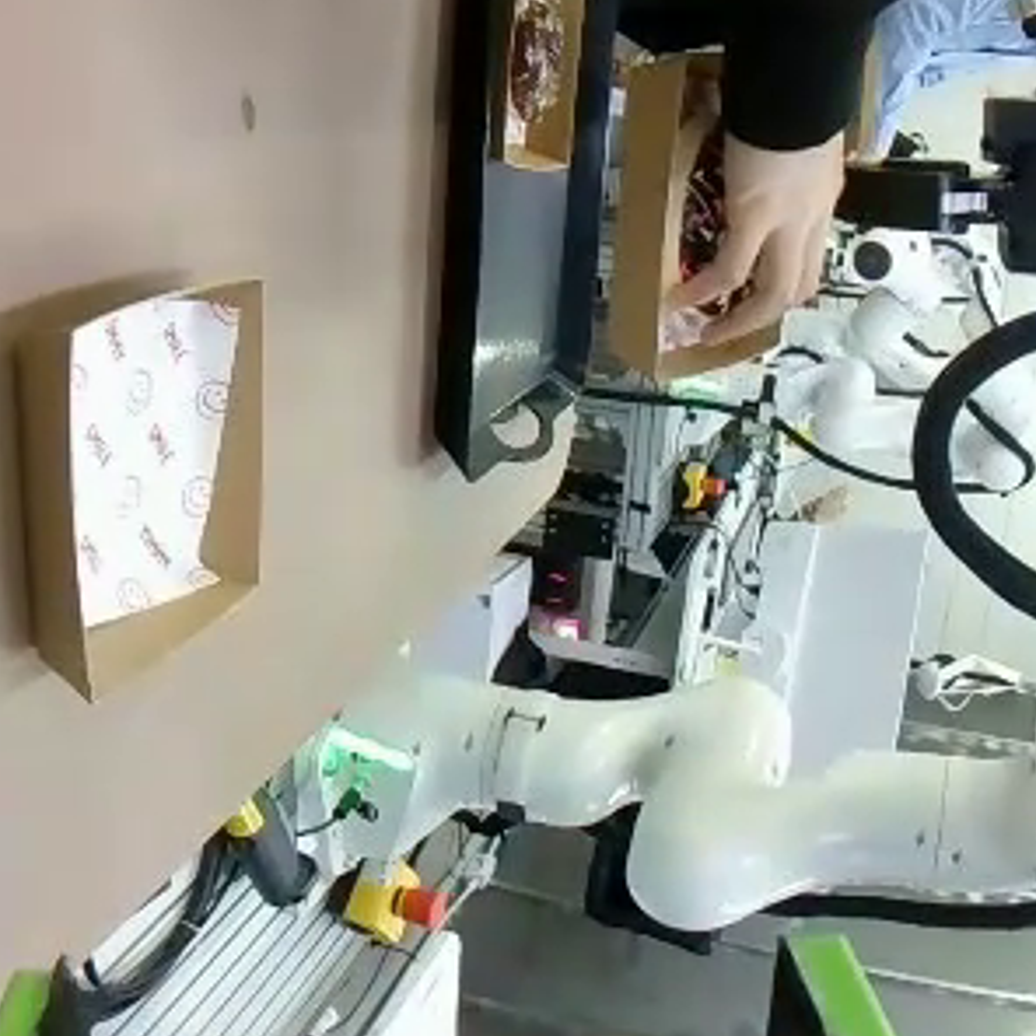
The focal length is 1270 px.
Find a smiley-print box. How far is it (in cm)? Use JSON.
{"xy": [127, 379], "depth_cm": 50.1}
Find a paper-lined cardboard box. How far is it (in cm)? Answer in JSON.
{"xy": [666, 113], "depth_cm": 53.0}
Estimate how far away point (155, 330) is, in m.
0.510
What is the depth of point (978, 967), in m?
4.228
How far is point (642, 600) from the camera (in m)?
2.791
